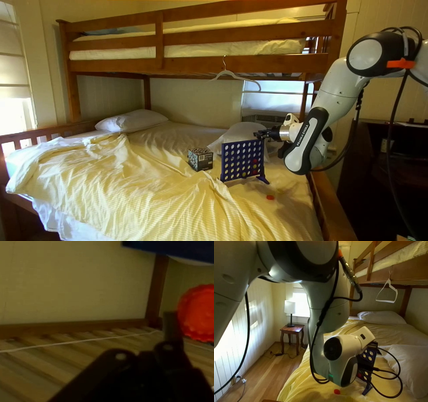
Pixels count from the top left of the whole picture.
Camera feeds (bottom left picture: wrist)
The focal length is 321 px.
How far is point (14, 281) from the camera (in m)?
1.403
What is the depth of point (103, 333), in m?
1.664
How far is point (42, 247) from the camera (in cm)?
150.1
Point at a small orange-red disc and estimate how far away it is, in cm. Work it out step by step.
Pixel: (208, 312)
Edges: (208, 284), (208, 342)
Span in the image = 342 - 284 = 58 px
Physical span: about 2.8 cm
Distance from the camera = focal length * physical span / span in the image = 321 * 2.8 / 58 = 15.5 cm
